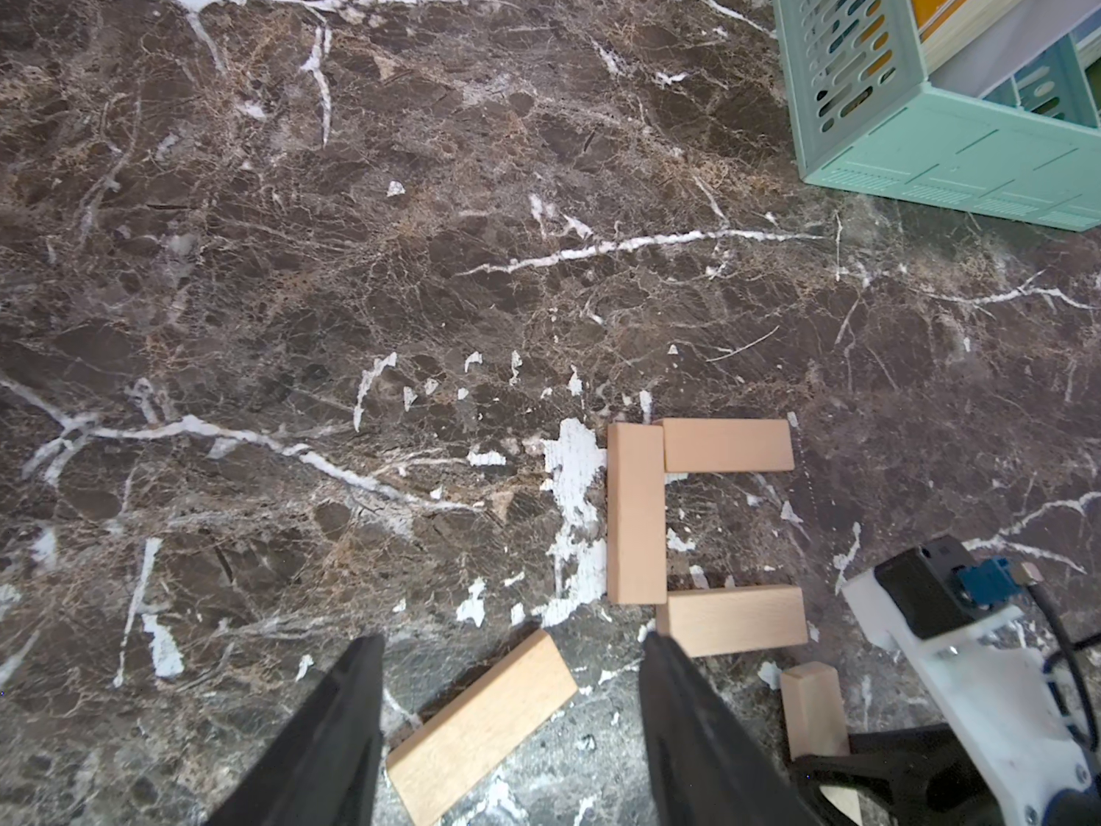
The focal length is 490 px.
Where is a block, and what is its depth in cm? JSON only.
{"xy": [464, 741], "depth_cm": 22.3}
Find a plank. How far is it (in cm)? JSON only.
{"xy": [738, 618], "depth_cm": 26.9}
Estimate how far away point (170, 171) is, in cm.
24.5
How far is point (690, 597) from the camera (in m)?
0.26
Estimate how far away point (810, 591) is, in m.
0.30
